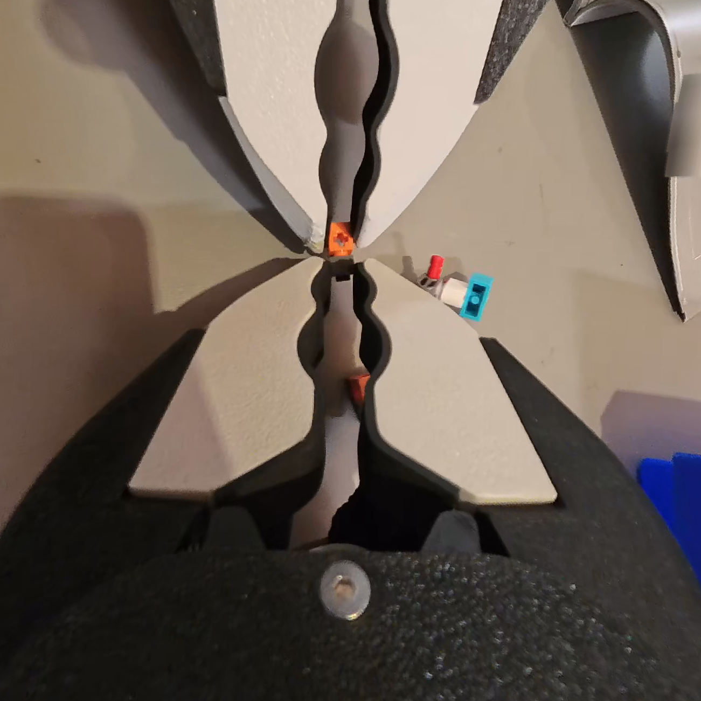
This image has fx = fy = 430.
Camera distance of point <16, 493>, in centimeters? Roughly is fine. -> Approximately 12 cm.
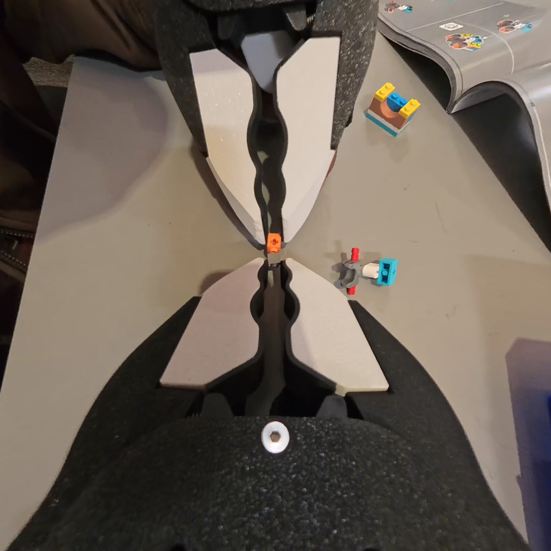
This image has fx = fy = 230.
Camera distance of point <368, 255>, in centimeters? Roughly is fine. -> Approximately 16 cm.
